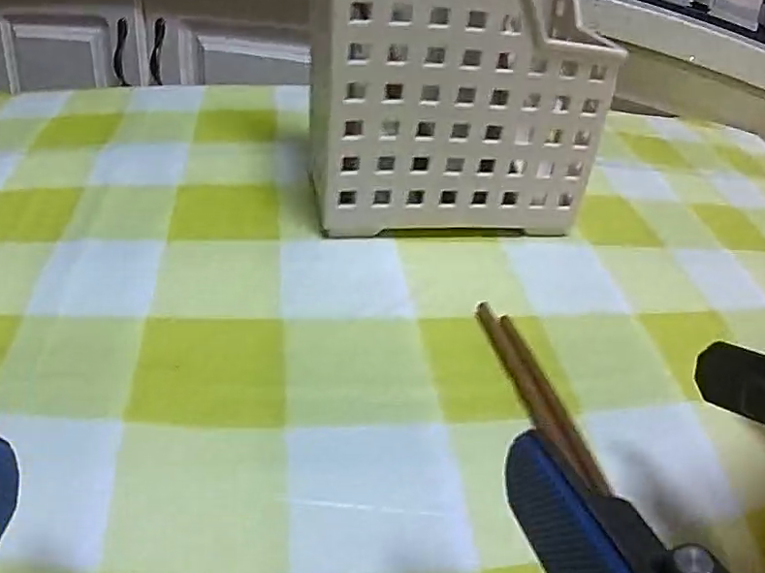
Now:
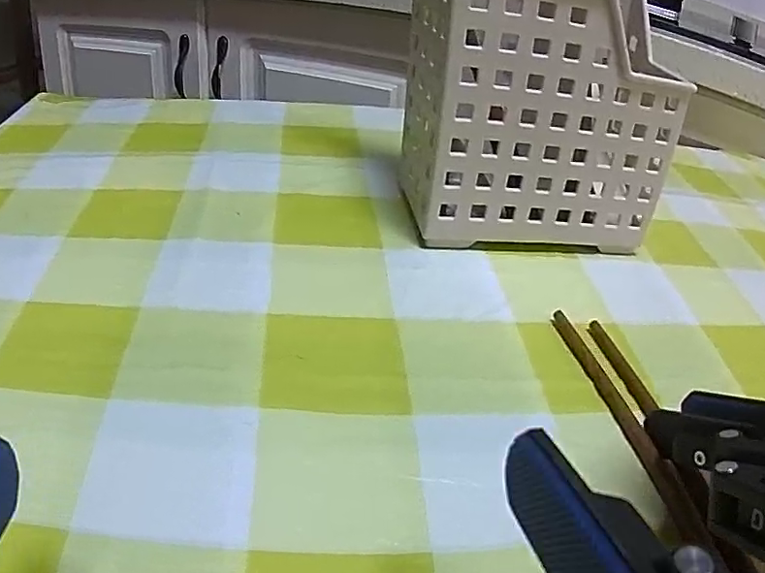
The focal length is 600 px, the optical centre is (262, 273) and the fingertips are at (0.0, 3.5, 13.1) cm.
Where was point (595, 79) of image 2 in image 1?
[506, 49]
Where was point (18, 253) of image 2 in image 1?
out of view
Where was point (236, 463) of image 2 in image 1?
[97, 482]
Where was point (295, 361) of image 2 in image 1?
[169, 370]
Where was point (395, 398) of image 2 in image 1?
[268, 411]
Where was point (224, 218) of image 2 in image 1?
[120, 215]
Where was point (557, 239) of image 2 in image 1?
[476, 223]
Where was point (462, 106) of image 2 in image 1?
[353, 85]
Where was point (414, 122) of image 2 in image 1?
[316, 103]
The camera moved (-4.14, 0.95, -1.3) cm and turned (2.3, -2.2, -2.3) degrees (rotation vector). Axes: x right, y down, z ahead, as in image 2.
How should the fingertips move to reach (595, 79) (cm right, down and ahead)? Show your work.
Match in image 1: (506, 49)
Lens distortion: too large to triangulate
Depth ≈ 24.6 cm
Right of the camera ≈ 16.1 cm
Down from the camera ≈ -9.3 cm
From the fingertips = (right, down, depth) - fingertips = (16.1, -9.3, 24.6) - (0.0, 3.5, 13.1) = (16.1, -12.8, 11.5) cm
Would closing now pinch that exact spot? no
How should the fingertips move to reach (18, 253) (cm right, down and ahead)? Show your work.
Match in image 1: out of view, so can't triangulate
Depth ≈ 30.2 cm
Right of the camera ≈ -13.0 cm
Down from the camera ≈ -1.0 cm
From the fingertips = (right, down, depth) - fingertips = (-13.0, -1.0, 30.2) - (0.0, 3.5, 13.1) = (-13.0, -4.5, 17.1) cm
Would closing now pinch that exact spot? no
